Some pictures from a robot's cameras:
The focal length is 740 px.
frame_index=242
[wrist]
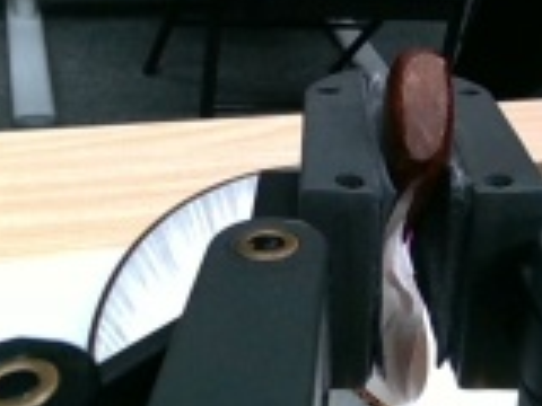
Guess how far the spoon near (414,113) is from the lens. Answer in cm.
about 9.5 cm
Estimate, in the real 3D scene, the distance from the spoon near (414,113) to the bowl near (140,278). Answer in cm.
about 15.9 cm
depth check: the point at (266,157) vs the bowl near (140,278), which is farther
the point at (266,157)
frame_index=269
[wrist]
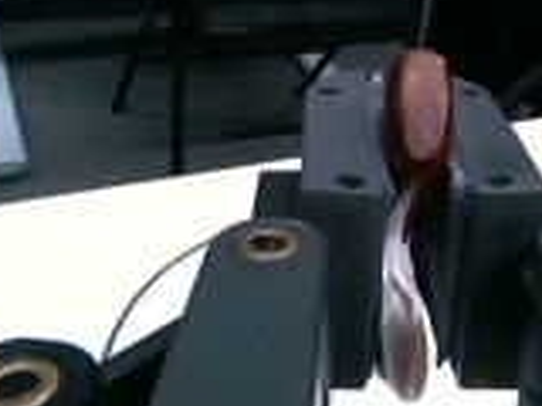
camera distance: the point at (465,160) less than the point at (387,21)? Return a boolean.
true
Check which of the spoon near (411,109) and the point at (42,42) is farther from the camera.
the point at (42,42)
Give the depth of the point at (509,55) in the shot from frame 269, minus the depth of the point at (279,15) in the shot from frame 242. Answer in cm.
34.4 cm
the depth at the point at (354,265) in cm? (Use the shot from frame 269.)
about 8.5 cm
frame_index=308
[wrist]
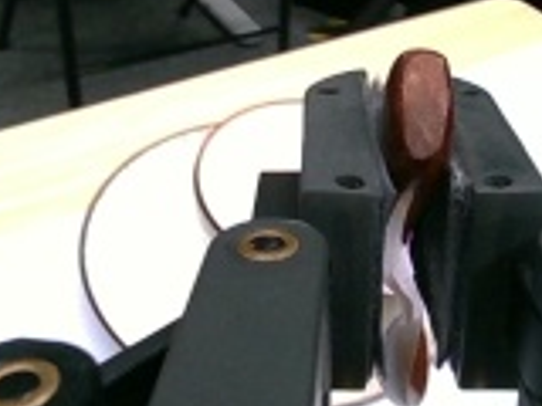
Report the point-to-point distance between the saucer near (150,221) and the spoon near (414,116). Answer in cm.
about 28.9 cm
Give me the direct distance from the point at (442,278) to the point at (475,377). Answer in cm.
about 1.2 cm
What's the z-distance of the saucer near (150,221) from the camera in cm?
about 37.1 cm
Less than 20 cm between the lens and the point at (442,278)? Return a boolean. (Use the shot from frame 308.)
true
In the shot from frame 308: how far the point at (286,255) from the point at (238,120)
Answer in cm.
about 28.2 cm
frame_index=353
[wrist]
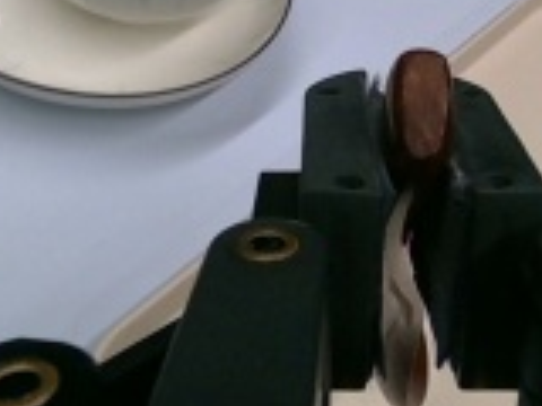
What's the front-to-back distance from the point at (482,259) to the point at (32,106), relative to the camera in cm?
about 24.7 cm
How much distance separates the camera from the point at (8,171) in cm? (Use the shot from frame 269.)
about 135.6 cm
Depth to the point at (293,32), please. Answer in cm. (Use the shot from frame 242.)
about 177.0 cm
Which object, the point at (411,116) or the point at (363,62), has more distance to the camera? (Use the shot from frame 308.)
the point at (363,62)
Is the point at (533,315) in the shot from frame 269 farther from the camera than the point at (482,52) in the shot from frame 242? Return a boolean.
false
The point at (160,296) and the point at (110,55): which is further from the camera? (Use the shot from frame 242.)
the point at (110,55)
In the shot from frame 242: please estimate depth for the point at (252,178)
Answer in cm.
about 27.7 cm
